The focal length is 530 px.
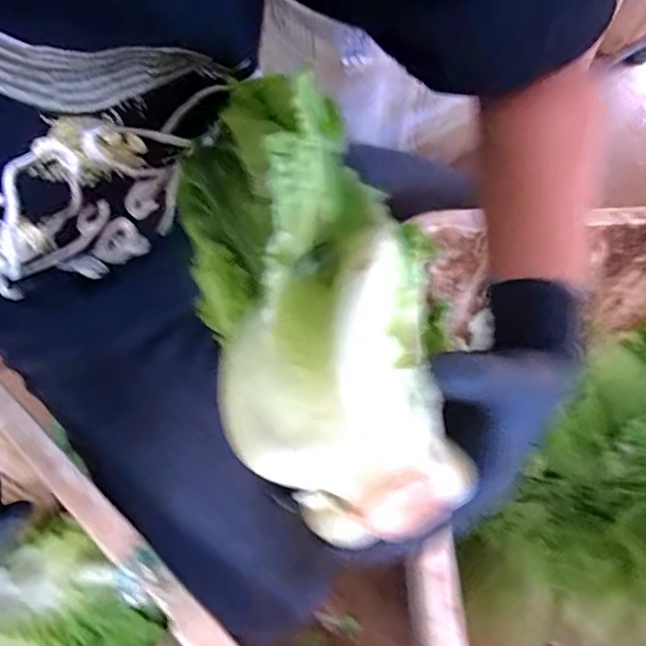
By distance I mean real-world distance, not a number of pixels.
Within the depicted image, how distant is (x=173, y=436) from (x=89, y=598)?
280 mm

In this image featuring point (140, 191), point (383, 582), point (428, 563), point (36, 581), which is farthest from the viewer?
point (383, 582)

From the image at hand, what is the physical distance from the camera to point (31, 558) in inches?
24.57

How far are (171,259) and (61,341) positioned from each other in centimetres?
12.6

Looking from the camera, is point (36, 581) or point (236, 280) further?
point (36, 581)

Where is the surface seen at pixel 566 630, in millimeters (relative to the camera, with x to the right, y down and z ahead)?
(292, 369, 640)

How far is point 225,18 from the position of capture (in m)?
0.23

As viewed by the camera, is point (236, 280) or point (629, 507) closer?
point (236, 280)

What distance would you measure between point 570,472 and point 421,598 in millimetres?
382

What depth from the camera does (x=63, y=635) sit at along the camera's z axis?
1.838ft

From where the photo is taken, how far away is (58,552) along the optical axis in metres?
0.63

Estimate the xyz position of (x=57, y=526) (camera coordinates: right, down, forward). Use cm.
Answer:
(-32.2, 24.6, 64.7)

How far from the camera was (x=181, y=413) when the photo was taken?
1.580 ft

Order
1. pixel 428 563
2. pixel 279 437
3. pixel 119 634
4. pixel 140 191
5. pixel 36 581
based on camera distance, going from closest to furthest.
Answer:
pixel 279 437 → pixel 140 191 → pixel 428 563 → pixel 119 634 → pixel 36 581

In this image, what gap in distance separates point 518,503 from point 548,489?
2.20 inches

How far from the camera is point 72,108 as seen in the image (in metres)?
0.24

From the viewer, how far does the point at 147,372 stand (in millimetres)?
491

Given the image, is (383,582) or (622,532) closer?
(622,532)

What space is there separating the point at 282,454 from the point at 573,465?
1.997ft

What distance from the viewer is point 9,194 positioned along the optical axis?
0.26 metres

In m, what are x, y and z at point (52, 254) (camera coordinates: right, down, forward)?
(-0.157, -0.040, 0.311)

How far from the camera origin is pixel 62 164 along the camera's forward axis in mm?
268

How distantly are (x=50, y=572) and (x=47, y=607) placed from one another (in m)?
0.04
